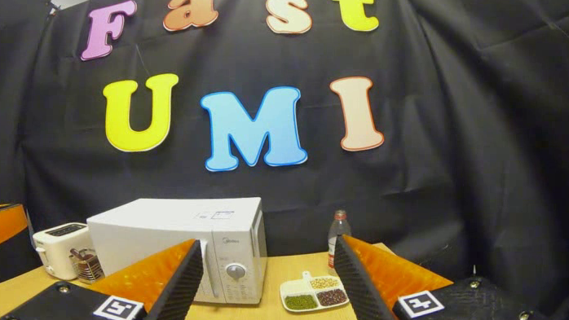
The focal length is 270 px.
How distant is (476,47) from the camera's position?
61.0cm

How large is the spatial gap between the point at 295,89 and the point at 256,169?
35.4cm

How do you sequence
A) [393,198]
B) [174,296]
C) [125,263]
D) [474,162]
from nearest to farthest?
[174,296], [125,263], [474,162], [393,198]

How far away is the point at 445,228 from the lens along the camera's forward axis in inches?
32.88

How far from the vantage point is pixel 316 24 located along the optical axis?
902mm

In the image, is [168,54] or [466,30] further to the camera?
[168,54]

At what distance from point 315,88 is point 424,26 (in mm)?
581

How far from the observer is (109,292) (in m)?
0.078

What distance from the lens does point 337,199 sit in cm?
92.0

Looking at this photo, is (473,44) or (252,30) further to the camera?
(252,30)

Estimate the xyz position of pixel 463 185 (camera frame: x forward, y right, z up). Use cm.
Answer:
(78.6, 64.8, -12.3)

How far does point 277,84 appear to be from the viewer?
0.898m

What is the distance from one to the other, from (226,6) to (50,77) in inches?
36.08

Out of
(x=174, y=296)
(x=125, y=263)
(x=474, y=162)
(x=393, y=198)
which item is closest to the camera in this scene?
(x=174, y=296)

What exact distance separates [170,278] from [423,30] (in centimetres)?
118.7

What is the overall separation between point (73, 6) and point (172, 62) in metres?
0.809

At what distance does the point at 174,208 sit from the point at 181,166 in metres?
0.220

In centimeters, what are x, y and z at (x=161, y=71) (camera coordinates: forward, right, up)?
(85.5, -46.2, 37.3)

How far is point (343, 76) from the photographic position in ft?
2.997

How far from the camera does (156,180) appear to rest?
2.863ft

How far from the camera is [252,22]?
880 millimetres

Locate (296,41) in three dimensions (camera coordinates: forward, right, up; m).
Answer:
(0.898, 0.052, 0.509)

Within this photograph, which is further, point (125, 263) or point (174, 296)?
point (125, 263)
